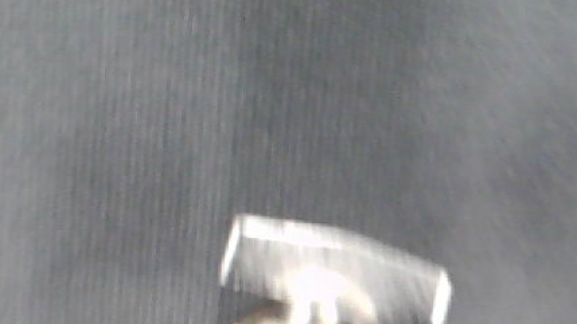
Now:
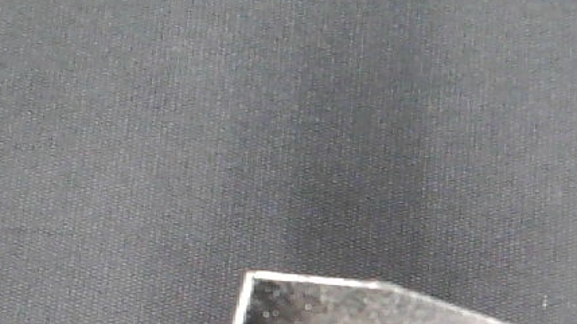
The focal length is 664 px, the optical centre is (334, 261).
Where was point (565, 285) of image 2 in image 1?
out of view
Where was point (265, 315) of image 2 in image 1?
moved
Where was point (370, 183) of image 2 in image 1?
[338, 42]
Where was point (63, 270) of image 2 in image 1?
out of view
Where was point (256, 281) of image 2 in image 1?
moved
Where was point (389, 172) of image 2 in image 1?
[368, 25]
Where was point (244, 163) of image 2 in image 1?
[136, 3]
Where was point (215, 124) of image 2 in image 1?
out of view
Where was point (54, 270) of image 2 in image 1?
out of view
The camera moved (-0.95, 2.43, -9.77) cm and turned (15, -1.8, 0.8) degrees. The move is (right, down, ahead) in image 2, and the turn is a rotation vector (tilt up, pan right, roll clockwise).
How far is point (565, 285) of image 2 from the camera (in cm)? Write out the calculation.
In image 1: out of view, so can't triangulate
Depth: about 29.4 cm
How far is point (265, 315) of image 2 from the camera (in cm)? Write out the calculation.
In image 1: it moved, so can't triangulate
Depth: about 10.1 cm
